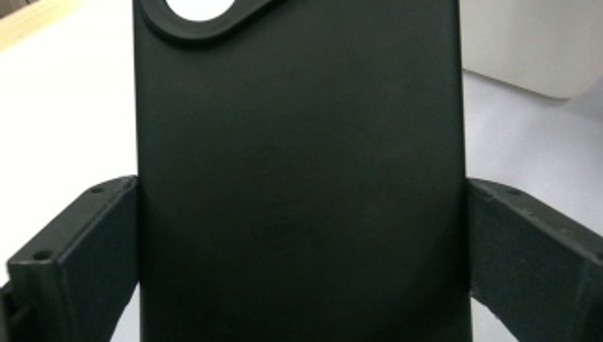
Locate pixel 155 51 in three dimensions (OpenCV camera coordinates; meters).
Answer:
(-0.033, -0.027, 0.088)

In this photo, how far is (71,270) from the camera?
0.061 m

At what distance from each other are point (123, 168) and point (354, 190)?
0.609ft

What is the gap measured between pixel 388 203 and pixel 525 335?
1.34 inches

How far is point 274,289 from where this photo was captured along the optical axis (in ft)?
0.289

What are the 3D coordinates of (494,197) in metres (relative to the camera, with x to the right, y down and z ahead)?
(0.038, 0.005, 0.083)

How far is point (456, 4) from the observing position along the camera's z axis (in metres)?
0.092

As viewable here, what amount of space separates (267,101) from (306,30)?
1.8 centimetres

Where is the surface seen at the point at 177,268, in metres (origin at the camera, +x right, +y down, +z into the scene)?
(-0.027, 0.022, 0.087)

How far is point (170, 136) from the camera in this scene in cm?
8.7

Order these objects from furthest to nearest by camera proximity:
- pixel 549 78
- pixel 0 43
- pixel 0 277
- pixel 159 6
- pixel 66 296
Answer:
pixel 0 43 → pixel 549 78 → pixel 0 277 → pixel 159 6 → pixel 66 296

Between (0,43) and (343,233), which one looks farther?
(0,43)

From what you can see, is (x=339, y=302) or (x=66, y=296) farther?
(x=339, y=302)

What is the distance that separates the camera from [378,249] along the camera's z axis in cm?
8.9

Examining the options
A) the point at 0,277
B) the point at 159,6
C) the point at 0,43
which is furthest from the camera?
the point at 0,43

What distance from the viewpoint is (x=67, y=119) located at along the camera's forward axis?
25.8 centimetres

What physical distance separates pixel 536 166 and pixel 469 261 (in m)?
0.179

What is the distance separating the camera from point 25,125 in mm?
253

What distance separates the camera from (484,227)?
0.282 feet

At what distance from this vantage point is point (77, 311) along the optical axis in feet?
0.201

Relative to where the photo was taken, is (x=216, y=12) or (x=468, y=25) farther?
(x=468, y=25)

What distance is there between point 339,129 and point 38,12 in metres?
0.425

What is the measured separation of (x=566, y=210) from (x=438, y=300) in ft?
0.556
